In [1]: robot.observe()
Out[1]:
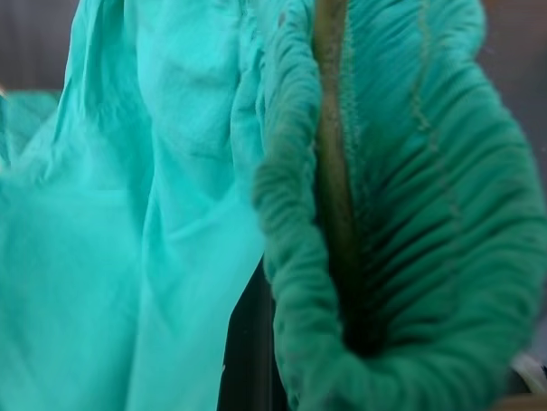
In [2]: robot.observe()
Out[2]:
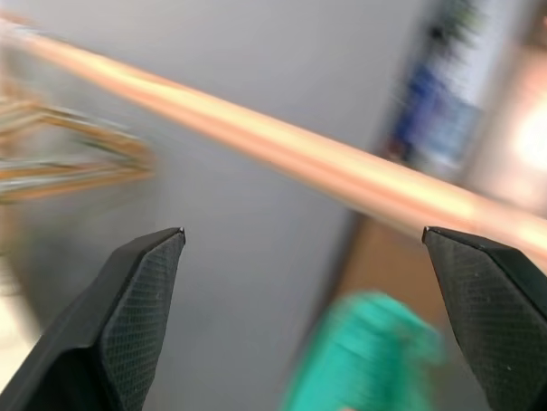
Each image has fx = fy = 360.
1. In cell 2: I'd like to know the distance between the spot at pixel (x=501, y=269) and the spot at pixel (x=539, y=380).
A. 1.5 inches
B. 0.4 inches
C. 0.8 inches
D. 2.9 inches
C
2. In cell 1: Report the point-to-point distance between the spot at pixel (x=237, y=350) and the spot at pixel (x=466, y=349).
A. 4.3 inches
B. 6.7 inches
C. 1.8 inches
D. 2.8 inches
C
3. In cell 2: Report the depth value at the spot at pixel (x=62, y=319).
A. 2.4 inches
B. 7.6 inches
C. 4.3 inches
A
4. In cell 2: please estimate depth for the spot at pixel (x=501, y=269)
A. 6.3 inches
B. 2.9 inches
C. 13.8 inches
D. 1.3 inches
B
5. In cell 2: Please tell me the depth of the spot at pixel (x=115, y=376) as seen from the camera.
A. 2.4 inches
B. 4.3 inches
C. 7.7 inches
A
